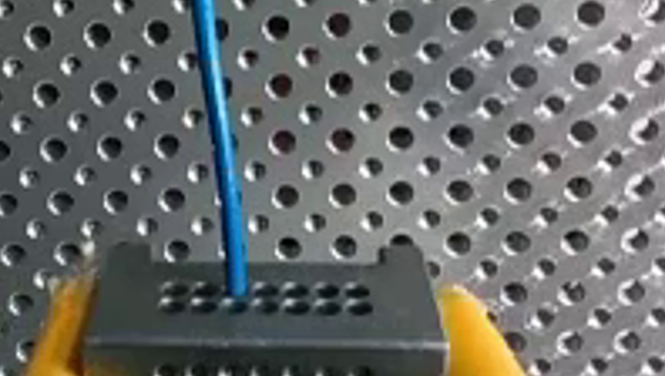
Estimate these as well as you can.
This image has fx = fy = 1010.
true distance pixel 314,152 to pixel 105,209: 0.077 m
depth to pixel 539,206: 0.356 m
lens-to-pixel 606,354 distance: 0.379 m
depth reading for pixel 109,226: 0.356 m
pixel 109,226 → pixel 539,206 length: 0.151 m
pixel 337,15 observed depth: 0.334 m
